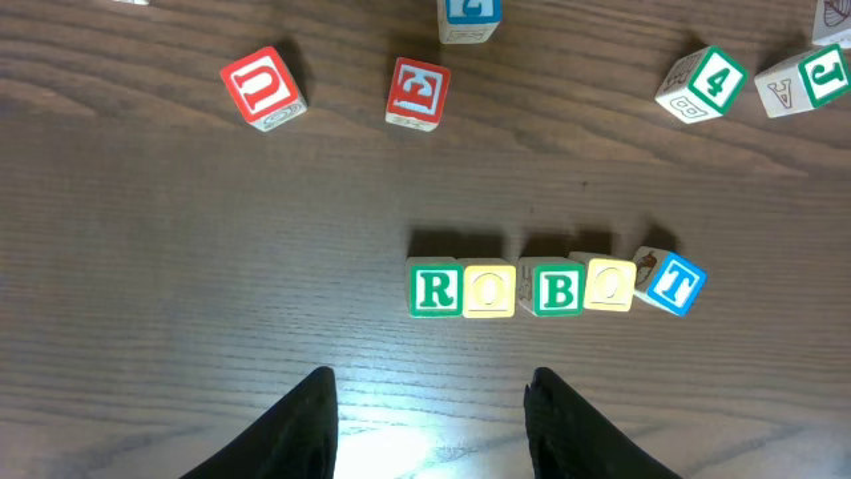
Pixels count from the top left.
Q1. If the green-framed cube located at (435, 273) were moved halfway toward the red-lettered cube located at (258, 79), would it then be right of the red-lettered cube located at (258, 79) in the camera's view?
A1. yes

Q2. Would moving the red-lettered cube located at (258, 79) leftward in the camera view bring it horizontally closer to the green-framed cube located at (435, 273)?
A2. no

